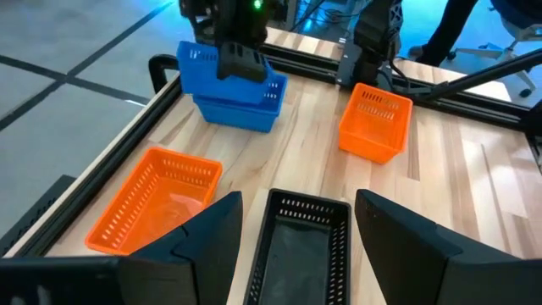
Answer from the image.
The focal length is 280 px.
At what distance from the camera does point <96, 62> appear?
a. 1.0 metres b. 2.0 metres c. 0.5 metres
b
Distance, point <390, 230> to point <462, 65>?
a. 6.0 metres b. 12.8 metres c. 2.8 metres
c
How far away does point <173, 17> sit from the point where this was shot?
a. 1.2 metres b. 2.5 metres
b
